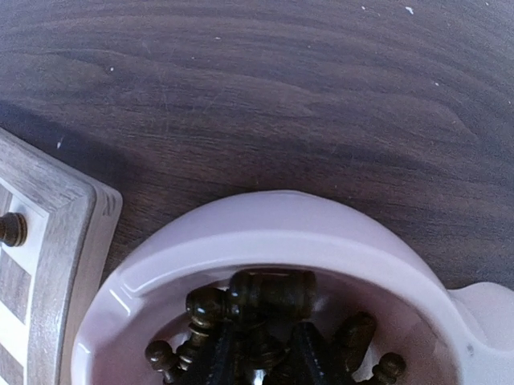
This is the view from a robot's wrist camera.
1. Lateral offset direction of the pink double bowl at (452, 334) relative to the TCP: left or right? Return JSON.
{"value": "right"}
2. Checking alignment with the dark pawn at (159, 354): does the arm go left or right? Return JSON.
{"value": "left"}
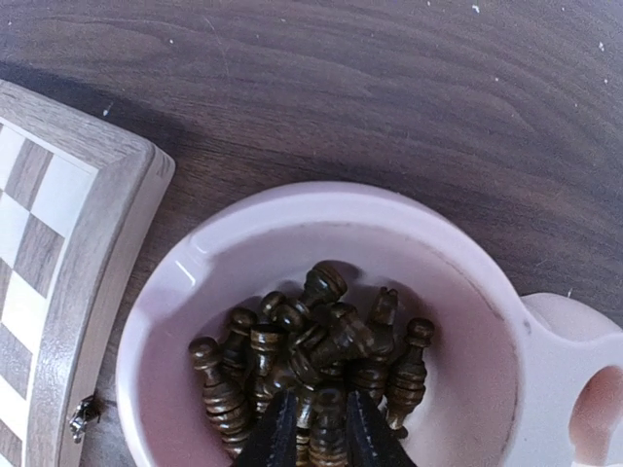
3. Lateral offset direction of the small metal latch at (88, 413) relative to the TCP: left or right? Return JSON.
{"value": "left"}
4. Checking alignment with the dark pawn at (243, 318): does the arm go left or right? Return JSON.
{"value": "left"}
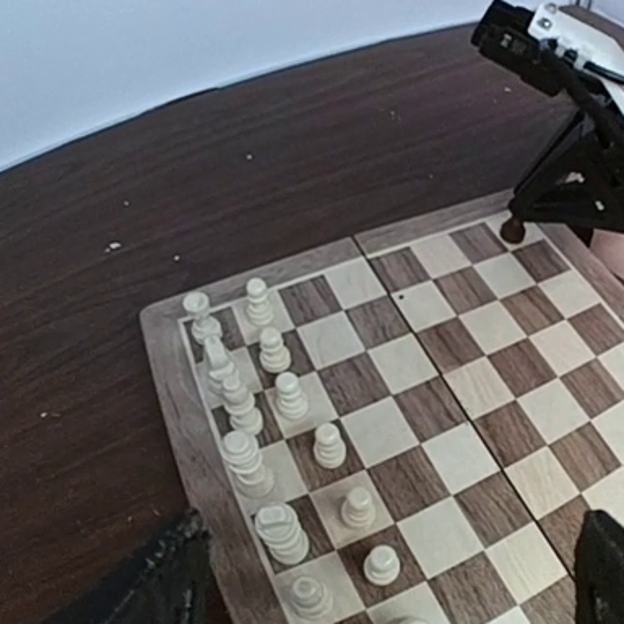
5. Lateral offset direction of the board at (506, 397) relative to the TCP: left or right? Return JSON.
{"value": "right"}
